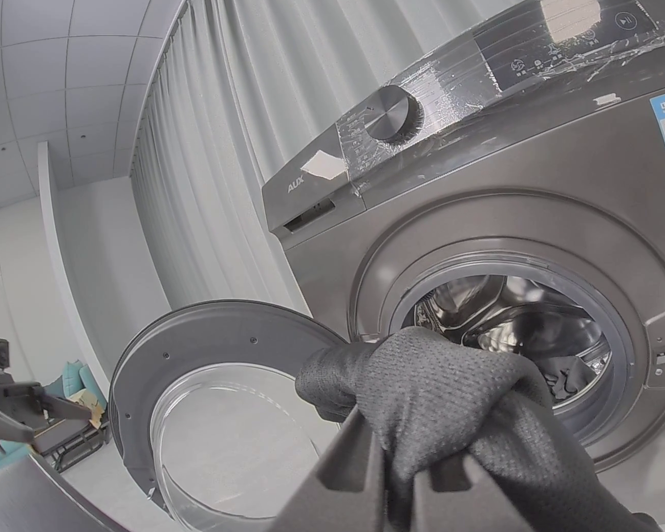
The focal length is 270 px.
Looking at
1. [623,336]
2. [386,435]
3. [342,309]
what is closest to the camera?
[386,435]

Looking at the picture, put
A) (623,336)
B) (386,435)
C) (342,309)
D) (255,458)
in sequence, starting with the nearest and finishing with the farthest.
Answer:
(386,435) < (623,336) < (255,458) < (342,309)

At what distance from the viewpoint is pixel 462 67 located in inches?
7.46

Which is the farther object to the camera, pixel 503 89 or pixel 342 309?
pixel 342 309

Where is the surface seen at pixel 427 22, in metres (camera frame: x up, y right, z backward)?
(0.774, 0.258, -0.603)

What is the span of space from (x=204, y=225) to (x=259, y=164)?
3.053 ft

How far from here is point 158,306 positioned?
351.6 centimetres

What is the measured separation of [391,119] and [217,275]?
200.3cm

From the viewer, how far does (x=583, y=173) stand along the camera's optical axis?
152mm

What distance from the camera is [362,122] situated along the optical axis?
0.290m

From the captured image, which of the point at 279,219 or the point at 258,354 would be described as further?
the point at 279,219

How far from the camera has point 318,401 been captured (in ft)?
0.330

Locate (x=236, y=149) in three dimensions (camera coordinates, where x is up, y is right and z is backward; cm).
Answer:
(62.7, -54.9, -138.1)

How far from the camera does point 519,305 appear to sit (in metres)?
0.505

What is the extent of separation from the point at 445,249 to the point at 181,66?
2583mm

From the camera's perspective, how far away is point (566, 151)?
0.155 metres

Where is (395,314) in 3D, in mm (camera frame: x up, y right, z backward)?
(-69, 86, -359)

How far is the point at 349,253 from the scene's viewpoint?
0.375 metres

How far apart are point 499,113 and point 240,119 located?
4.698 feet

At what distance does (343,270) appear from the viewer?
1.303 feet

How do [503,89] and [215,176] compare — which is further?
[215,176]

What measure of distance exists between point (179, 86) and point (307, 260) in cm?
235.0

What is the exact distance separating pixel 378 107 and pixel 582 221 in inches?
9.37
